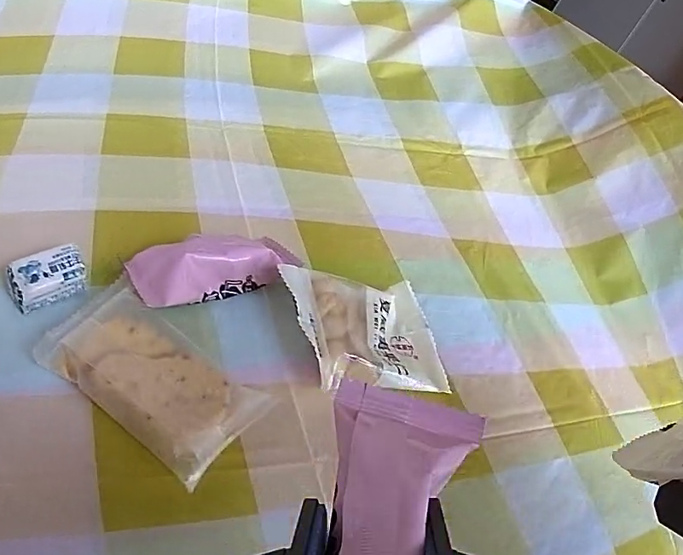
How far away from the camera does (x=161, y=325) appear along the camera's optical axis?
0.642 ft

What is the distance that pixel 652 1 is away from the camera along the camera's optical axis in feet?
5.302

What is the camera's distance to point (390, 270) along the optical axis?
0.997 feet

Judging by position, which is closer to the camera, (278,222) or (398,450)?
(398,450)

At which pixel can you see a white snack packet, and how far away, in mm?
(372,332), 237 mm

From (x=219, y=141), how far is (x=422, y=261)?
156mm

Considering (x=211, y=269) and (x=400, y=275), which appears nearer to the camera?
(x=211, y=269)

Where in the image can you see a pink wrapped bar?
(384, 503)

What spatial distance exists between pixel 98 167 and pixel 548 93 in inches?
16.33

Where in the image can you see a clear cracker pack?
(154, 384)

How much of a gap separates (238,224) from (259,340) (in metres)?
0.081

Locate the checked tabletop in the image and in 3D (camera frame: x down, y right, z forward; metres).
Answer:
(286,77), at (-0.175, -0.048, 0.431)

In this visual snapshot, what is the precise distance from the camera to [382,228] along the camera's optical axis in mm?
333

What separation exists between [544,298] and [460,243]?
70 millimetres

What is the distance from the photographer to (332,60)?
0.464 metres

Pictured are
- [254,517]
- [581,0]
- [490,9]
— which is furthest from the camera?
[581,0]

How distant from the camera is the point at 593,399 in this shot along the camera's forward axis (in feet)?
0.956

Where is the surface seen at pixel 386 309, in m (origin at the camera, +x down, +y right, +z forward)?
(0.015, 0.022, 0.251)

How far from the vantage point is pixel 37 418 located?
0.166 meters

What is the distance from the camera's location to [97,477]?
0.160 metres

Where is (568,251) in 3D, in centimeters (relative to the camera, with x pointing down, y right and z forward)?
(-2.6, 18.2, 39.9)
